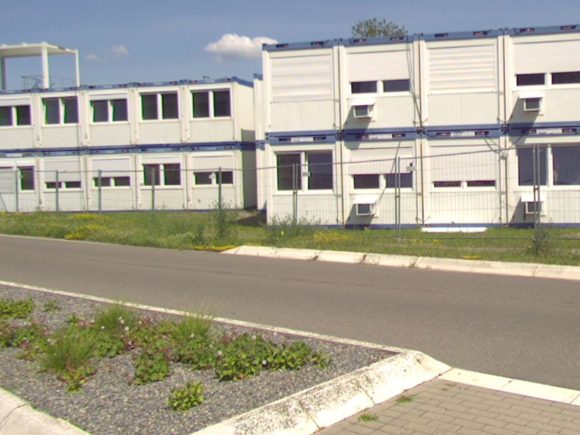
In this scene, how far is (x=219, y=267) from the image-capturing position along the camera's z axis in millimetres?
10648

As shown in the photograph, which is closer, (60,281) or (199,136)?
(60,281)

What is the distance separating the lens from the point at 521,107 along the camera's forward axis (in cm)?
1664

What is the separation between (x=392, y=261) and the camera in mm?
10025

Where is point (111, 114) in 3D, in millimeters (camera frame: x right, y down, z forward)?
(-7762, -4481, 29380)

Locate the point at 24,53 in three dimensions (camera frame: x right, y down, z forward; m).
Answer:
(-14.23, -8.79, 36.68)

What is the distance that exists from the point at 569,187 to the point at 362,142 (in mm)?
6098

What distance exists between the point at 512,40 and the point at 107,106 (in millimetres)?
18918

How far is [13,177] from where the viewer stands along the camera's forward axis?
31.2 m

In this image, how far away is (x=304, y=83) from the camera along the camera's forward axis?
1892 centimetres

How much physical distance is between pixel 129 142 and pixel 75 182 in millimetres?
3211

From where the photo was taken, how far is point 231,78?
2694 centimetres

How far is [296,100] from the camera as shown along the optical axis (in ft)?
62.4

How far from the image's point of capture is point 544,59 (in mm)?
16303

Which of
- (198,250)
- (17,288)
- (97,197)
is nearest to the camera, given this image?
(17,288)

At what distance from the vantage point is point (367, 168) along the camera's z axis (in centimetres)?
1842

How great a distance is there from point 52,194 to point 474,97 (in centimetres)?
2090

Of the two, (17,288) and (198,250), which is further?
(198,250)

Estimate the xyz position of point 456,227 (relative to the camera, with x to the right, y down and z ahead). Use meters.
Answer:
(4.80, 0.30, 17.57)

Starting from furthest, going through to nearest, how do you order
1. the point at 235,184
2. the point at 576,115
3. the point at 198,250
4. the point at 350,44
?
the point at 235,184
the point at 350,44
the point at 576,115
the point at 198,250

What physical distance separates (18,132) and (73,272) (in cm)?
2235

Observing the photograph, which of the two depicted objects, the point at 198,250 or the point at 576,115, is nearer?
the point at 198,250

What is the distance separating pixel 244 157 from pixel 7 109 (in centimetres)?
1231
